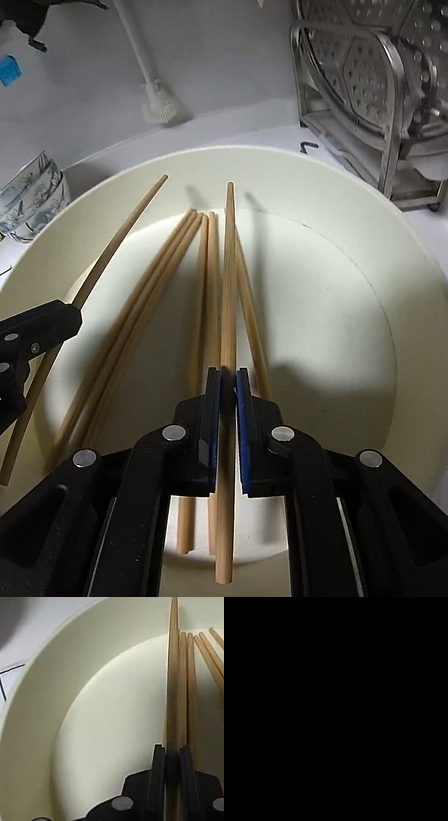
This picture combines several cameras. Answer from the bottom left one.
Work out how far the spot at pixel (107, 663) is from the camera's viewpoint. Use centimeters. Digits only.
21.4

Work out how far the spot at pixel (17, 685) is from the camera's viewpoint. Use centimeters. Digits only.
14.6

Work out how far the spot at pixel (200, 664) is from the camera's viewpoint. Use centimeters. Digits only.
20.5

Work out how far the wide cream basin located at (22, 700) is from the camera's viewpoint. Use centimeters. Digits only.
14.9

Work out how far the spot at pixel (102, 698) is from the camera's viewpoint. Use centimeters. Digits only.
20.1

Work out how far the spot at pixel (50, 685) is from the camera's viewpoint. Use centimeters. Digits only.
17.2

